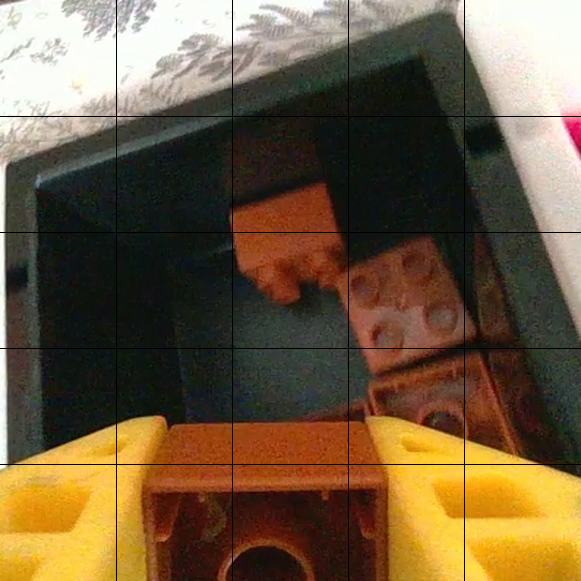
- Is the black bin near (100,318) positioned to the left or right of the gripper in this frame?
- left
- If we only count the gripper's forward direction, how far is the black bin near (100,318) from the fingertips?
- 6.4cm
